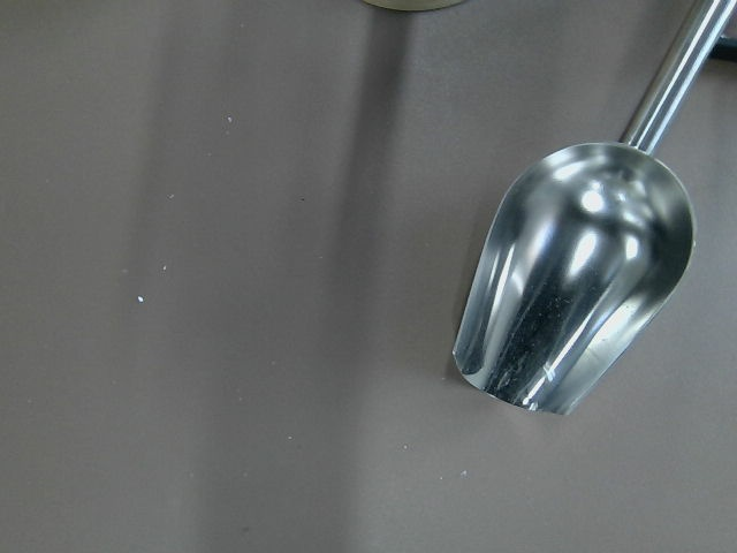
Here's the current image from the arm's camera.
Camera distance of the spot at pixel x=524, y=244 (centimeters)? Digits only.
28.1
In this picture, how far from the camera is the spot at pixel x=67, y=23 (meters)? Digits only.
0.320
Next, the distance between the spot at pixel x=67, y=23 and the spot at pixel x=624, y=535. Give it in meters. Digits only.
0.441
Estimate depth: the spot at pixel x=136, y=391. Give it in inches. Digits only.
12.2
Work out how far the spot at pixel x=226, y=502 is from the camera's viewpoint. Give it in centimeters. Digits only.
30.7
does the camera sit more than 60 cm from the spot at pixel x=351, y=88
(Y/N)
N
